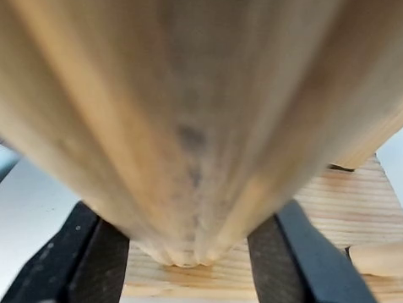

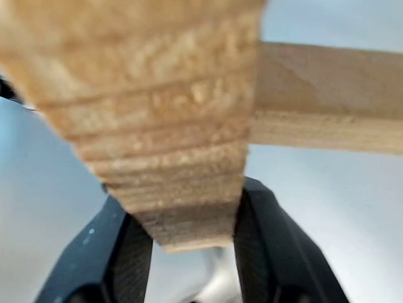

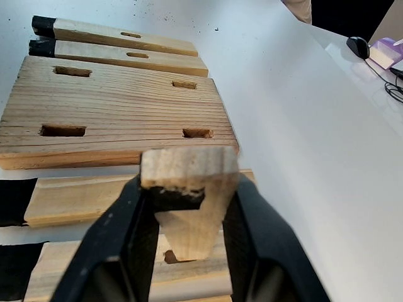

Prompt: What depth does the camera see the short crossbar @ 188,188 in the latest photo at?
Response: Relative to the camera, the short crossbar @ 188,188 in the latest photo sits at a depth of 65mm.

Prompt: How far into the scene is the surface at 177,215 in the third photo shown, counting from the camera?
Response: The camera's distance to the surface at 177,215 in the third photo shown comes out to 75mm.

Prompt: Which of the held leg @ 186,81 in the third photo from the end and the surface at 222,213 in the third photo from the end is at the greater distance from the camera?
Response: Between the held leg @ 186,81 in the third photo from the end and the surface at 222,213 in the third photo from the end, the more distant from the lens is the surface at 222,213 in the third photo from the end.

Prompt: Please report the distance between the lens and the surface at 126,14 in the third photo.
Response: The depth of the surface at 126,14 in the third photo is 346mm.

